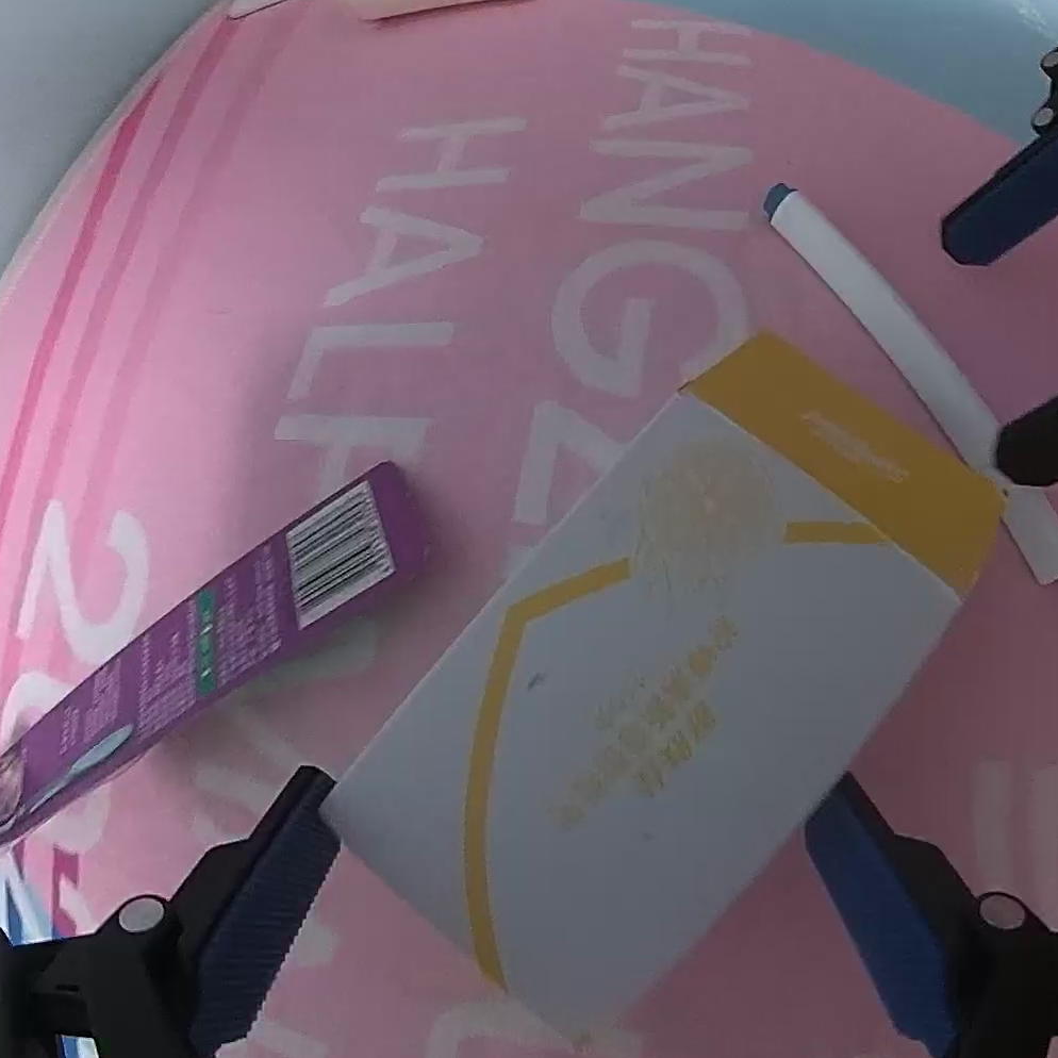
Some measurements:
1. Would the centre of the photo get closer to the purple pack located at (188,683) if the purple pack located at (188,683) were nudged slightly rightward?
yes
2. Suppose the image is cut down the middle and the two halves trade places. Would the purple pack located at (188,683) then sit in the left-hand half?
no
